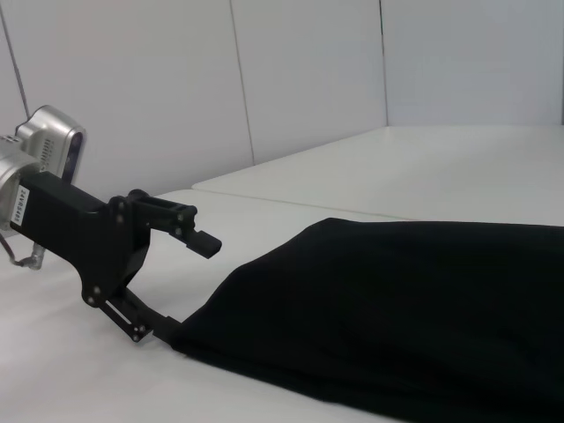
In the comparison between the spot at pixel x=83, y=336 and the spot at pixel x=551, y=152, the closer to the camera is the spot at pixel x=83, y=336.
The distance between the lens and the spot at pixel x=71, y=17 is 82.3cm.
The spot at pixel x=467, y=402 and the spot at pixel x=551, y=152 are 64.0cm apart.
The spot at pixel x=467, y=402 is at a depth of 29.0cm.
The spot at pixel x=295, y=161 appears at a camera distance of 104.1cm.
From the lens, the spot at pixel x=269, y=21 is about 104.8cm away.
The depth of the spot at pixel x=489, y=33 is 104.7cm.
